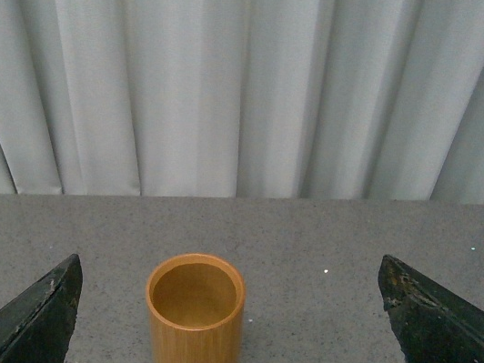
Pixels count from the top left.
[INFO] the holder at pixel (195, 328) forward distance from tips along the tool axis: 0.095 meters
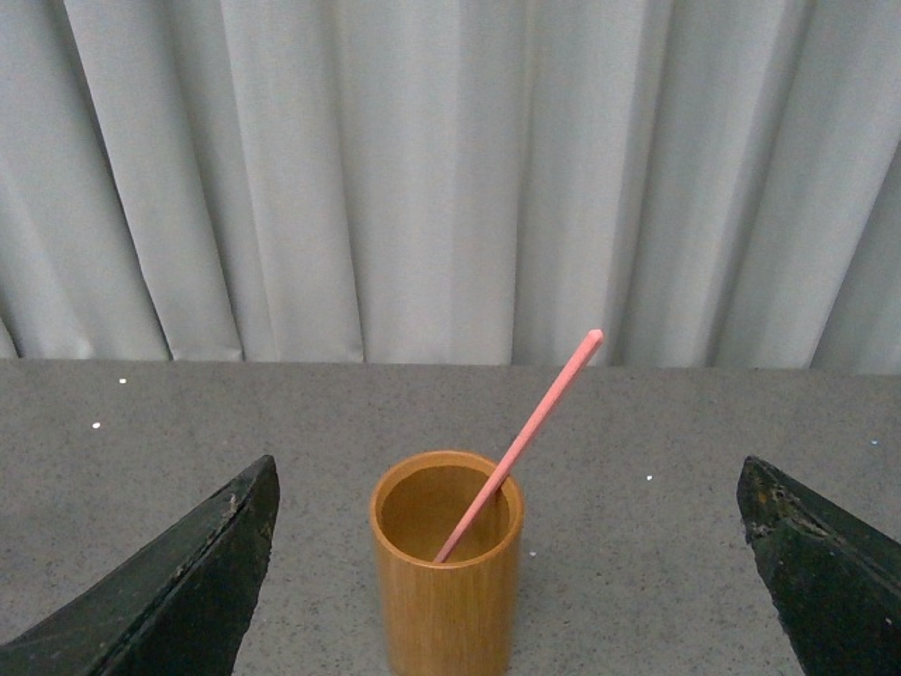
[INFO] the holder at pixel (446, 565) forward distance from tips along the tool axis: 0.098 meters
